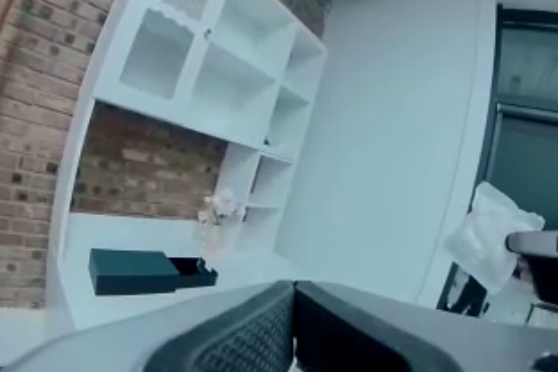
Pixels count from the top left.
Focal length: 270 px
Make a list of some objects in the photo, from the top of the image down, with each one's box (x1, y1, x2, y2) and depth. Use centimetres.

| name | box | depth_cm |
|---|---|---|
| white flower bouquet | [197, 190, 243, 225] | 107.8 |
| white vase | [199, 224, 224, 265] | 113.6 |
| dark green box | [89, 249, 218, 295] | 60.6 |

